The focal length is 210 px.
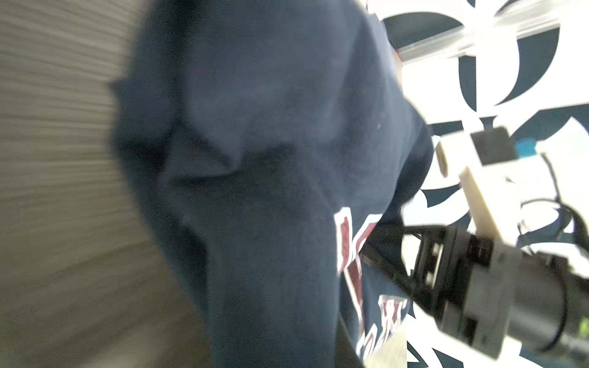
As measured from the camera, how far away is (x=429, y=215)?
483mm

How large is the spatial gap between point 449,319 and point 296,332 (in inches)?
4.69

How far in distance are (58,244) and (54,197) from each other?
0.050 feet

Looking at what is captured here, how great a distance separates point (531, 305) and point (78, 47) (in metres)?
0.230

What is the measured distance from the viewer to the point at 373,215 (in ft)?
0.359

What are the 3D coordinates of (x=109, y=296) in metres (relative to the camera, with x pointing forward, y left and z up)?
(0.080, 0.074, -0.043)

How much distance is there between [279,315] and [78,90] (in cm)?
9.8

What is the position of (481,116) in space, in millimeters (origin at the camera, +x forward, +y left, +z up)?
(425, -378, 118)

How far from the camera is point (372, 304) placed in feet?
0.488

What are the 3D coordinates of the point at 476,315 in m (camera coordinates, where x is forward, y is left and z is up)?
(0.116, -0.100, -0.072)

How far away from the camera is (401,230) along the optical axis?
0.548ft

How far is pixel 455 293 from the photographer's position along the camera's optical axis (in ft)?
0.439

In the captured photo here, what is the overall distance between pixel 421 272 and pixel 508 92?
45.9 centimetres

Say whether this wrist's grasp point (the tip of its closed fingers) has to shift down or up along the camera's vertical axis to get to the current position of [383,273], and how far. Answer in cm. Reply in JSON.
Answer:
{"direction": "down", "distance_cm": 2.1}

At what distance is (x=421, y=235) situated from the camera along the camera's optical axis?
158 mm

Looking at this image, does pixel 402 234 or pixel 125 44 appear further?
pixel 402 234

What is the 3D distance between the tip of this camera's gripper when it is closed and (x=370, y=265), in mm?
97

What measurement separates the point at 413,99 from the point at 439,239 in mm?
438

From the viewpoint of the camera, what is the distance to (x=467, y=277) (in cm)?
12.8

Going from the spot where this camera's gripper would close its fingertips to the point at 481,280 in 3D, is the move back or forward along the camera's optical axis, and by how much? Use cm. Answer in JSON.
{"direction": "forward", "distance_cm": 2.5}

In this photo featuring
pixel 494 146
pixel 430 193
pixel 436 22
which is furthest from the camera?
pixel 430 193

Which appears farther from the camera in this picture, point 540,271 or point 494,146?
point 494,146

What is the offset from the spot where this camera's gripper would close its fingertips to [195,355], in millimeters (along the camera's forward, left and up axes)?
(13, 52, -35)

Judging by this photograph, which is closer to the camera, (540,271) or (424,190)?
(540,271)

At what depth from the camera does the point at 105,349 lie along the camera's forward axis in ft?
0.263

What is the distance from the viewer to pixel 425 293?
5.82 inches

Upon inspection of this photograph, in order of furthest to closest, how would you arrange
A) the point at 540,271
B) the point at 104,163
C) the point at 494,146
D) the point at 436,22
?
the point at 436,22
the point at 494,146
the point at 540,271
the point at 104,163
